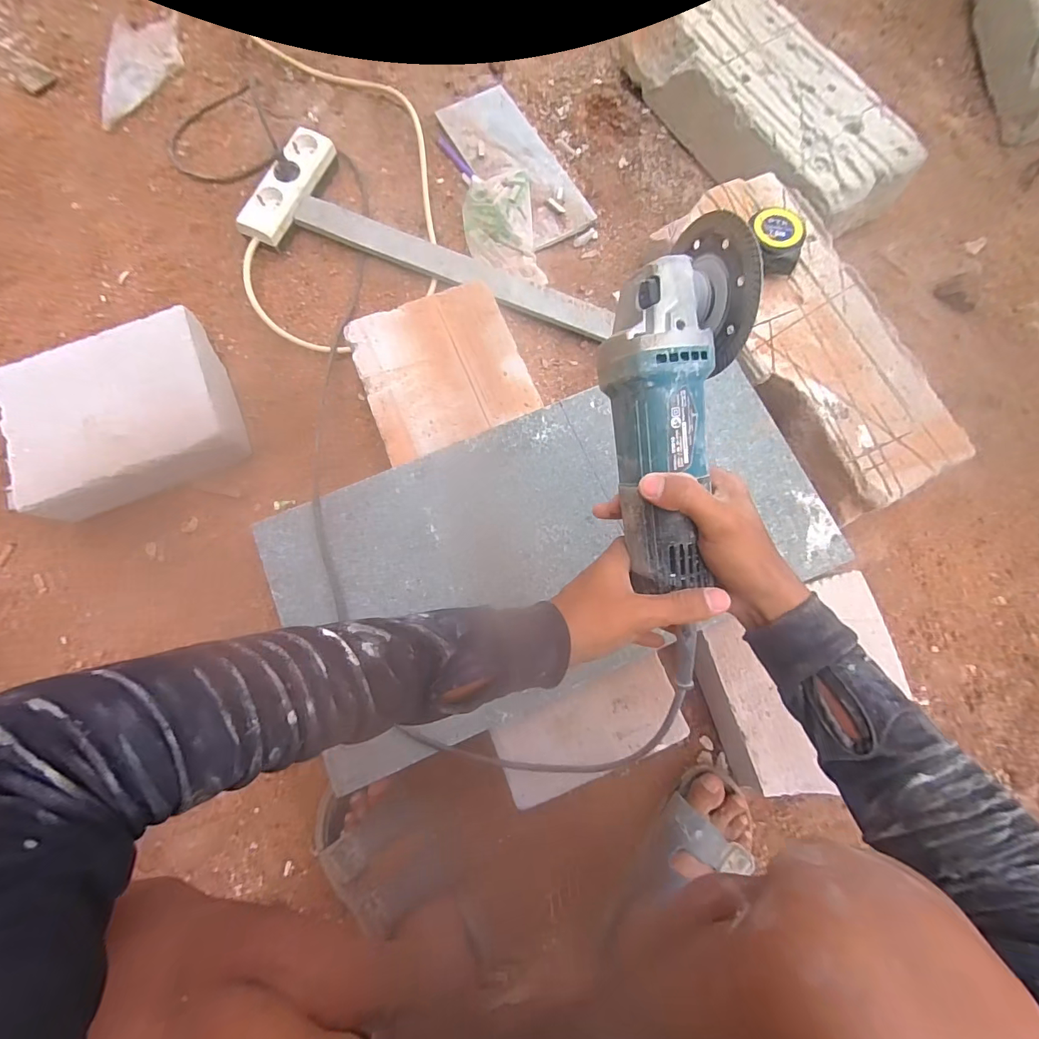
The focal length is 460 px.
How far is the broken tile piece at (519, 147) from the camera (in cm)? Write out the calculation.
Edge pixels: (463, 99), (568, 239)
True size ~ 28.2 cm
Apparent size = sqrt((568 - 463)**2 + (239 - 99)**2) = 175 px
Depth = focal length * true size / apparent size = 460 * 28.2 / 175 = 74.1 cm
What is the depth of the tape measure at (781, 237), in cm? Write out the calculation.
Edge pixels: (777, 206), (777, 275)
True size ~ 8.6 cm
Apparent size = 275 - 206 = 69 px
Depth = focal length * true size / apparent size = 460 * 8.6 / 69 = 57.3 cm
